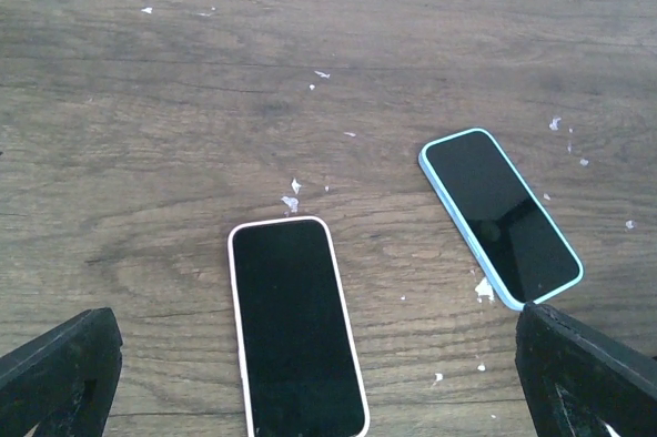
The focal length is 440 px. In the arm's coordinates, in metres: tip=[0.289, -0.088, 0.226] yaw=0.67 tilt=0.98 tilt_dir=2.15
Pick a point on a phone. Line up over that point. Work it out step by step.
Phone: pixel (302, 380)
Spot straight below the gripper: (274, 398)
Gap right in the picture ≈ 0.017 m
Gap up in the picture ≈ 0.010 m
Picture right, in the arm's axes = (cos(yaw), sin(yaw)) = (cos(0.67), sin(0.67)) = (0.784, 0.621)
Picture up, in the arm's axes = (-sin(yaw), cos(yaw)) = (-0.621, 0.784)
Move = gap right * picture right + gap up * picture up = 0.017 * (0.784, 0.621) + 0.010 * (-0.621, 0.784) = (0.007, 0.018) m
New position = tip + move = (0.289, -0.088) + (0.007, 0.018) = (0.296, -0.070) m
Length of the move = sqrt(0.007^2 + 0.018^2) = 0.019 m
Already lined up (within 0.02 m)? 0.019 < 0.02, so yes
